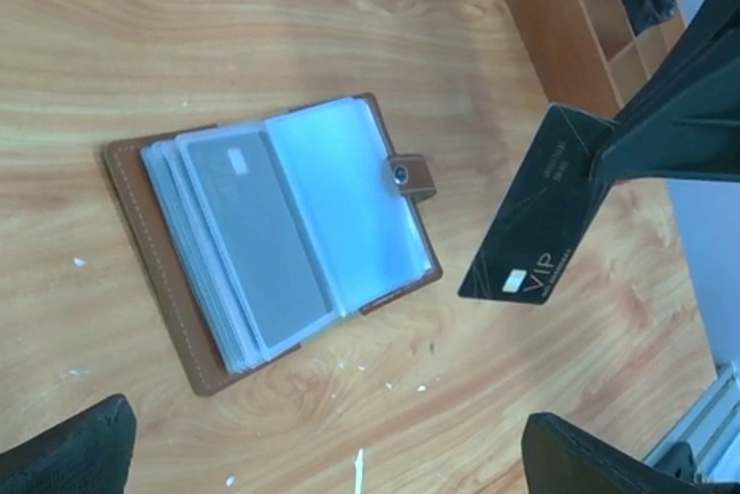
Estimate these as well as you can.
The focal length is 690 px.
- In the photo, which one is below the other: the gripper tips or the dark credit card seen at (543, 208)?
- The gripper tips.
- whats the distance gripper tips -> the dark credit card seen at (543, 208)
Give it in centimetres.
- Approx. 17.1 centimetres.
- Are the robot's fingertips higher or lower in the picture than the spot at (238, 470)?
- Higher.
